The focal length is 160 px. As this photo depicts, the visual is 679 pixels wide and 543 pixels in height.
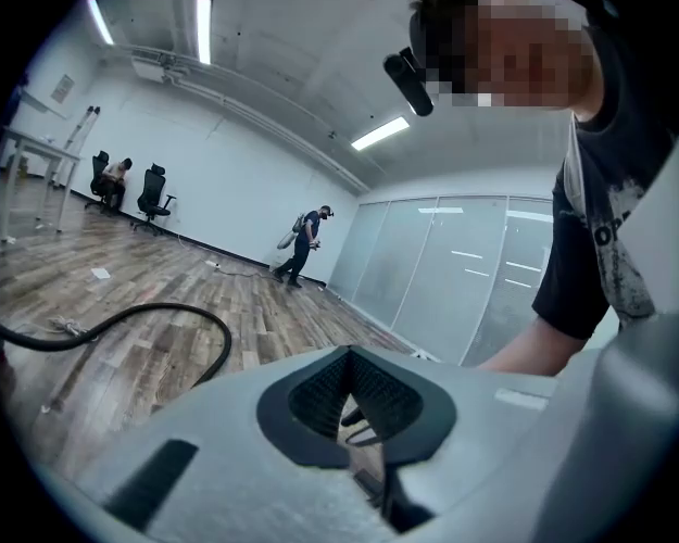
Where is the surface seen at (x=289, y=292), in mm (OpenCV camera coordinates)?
(-768, 327, 2474)

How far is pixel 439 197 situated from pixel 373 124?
203.7 cm

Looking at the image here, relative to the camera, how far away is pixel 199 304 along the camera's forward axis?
1066 millimetres

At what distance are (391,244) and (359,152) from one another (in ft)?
7.194

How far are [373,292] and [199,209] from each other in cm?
366.9

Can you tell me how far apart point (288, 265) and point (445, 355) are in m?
2.877

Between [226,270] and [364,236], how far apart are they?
9.044 feet

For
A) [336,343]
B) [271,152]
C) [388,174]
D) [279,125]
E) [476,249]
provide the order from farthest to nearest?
[388,174] > [271,152] > [279,125] > [476,249] > [336,343]

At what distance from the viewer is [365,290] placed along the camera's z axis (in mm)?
3101

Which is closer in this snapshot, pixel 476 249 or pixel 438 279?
pixel 476 249

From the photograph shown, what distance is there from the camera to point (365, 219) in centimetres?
374.9

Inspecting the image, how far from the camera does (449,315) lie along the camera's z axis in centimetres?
180.6

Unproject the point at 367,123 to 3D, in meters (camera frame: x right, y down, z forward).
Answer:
(0.557, -3.028, 2.651)

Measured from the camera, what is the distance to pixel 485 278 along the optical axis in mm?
1564

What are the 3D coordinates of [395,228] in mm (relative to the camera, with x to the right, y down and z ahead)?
(1050, -801, 2920)

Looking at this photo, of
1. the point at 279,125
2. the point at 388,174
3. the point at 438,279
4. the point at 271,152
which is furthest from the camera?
the point at 388,174

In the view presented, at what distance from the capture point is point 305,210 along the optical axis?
11.825ft

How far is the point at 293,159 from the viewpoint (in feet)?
10.462

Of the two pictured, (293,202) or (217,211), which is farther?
(293,202)

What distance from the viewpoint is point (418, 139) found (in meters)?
2.529

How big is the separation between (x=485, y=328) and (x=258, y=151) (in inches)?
187.36

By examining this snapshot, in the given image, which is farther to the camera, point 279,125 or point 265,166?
point 265,166

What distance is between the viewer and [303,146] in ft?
9.294
